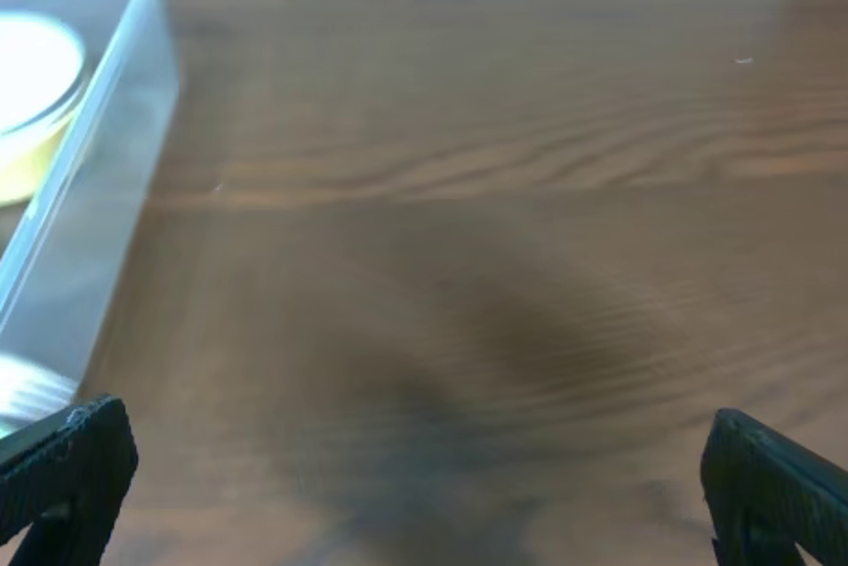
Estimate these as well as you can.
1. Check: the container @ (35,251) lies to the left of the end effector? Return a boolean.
True
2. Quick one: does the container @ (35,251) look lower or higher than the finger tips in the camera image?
Higher
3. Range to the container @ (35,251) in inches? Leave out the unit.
9.6
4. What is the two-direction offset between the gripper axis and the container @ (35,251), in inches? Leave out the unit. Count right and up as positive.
-6.1, -1.5
